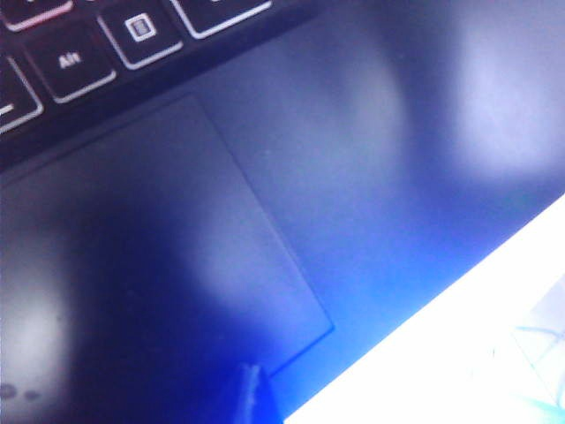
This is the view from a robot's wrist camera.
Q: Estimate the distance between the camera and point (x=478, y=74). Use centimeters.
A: Point (x=478, y=74) sits about 10.5cm away.
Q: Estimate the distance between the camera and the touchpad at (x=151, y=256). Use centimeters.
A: Depth: 8.4cm.
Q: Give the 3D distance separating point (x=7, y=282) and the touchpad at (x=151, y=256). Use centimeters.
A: They're about 2.6cm apart.
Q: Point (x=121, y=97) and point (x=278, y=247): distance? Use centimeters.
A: I'd say 4.6cm.
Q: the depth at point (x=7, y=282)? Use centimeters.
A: Maybe 7.7cm.
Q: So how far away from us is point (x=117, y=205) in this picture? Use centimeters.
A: 8.2cm, roughly.
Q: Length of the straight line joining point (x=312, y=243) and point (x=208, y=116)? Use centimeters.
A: Estimated: 3.7cm.
